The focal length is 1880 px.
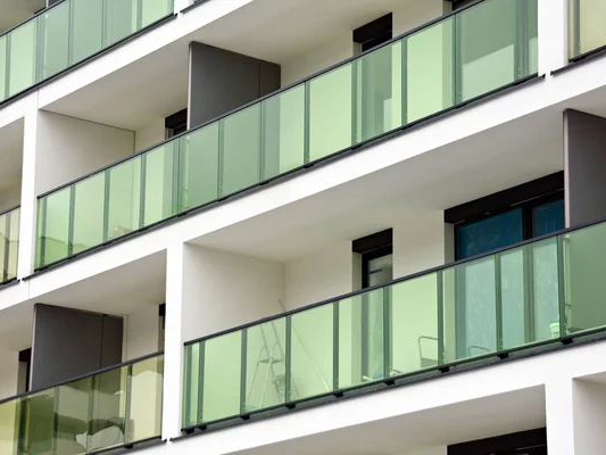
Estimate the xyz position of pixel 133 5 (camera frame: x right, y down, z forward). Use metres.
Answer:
(-2.89, -3.79, 32.00)

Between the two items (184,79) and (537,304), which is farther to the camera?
(184,79)

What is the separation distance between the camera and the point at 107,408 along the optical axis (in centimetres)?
3003

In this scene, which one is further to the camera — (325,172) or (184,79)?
(184,79)

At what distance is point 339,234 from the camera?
28.8m

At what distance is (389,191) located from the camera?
87.6ft

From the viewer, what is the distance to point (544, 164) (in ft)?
82.7

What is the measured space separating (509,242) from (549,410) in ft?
14.8

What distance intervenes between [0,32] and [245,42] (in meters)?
11.0

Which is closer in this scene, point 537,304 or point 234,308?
point 537,304

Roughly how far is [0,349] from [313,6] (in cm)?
1099

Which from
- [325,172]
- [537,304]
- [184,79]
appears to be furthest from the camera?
[184,79]

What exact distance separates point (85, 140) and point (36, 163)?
3.54ft

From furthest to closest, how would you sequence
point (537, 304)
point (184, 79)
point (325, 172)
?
1. point (184, 79)
2. point (325, 172)
3. point (537, 304)

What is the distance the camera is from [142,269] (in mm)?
30652

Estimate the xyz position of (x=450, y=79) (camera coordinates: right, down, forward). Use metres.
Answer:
(1.96, -1.97, 24.86)

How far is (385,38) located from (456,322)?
23.2 ft

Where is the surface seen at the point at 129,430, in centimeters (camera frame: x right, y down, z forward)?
(-274, 319, 2953)

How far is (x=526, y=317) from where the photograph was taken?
22.8m

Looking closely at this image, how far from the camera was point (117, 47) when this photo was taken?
31964 millimetres

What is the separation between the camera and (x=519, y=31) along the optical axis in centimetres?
2397

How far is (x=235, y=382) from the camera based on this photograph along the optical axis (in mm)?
27530

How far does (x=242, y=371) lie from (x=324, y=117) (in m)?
3.89
